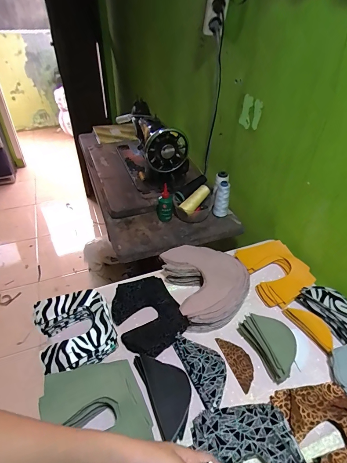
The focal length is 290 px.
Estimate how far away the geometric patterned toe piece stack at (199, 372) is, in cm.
53.5
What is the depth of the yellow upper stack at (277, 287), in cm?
70.0
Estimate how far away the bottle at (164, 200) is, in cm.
86.3
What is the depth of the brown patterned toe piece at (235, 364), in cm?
55.5
